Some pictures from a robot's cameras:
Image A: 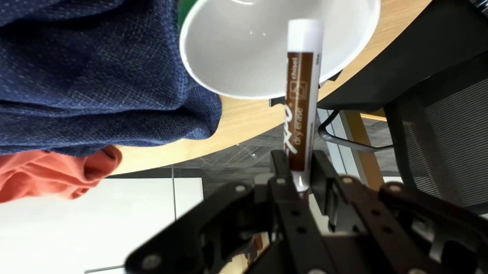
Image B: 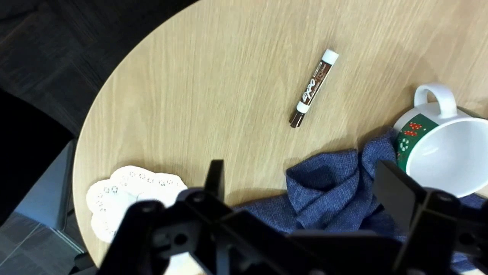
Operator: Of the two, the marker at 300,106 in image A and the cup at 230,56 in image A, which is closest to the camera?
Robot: marker
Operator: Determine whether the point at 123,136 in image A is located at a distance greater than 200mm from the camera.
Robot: Yes.
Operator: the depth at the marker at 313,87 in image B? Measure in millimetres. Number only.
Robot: 383
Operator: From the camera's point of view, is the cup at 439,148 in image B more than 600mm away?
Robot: No.
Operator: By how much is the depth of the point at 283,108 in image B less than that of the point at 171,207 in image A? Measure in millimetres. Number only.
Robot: 3208
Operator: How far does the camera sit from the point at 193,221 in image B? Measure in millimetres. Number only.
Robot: 109
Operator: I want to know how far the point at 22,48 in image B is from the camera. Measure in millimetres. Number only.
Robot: 1134
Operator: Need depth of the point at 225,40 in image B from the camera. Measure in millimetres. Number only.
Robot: 378
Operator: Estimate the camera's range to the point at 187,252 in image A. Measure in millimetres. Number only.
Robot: 86
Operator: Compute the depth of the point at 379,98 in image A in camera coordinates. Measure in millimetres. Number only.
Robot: 1165
